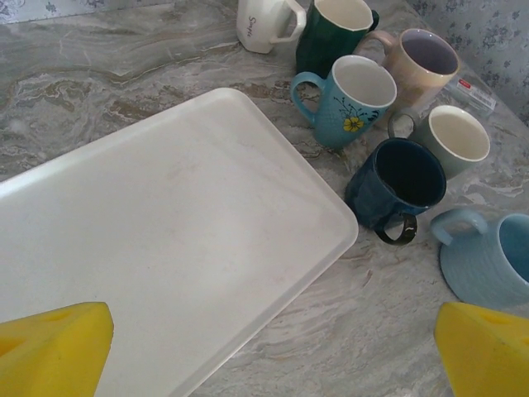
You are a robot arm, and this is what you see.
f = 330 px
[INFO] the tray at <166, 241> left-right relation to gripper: Left
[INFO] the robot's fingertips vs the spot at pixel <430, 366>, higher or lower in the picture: Higher
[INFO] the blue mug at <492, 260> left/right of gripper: Right
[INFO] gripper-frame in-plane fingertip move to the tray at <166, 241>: 11.1 centimeters to the left / 11.5 centimeters down
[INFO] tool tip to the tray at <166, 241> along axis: 21.9 centimeters
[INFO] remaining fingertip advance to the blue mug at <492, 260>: 21.7 centimeters
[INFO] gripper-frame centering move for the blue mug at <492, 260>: 23.7 centimeters to the right / 13.8 centimeters down
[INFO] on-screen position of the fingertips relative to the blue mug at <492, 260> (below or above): Below
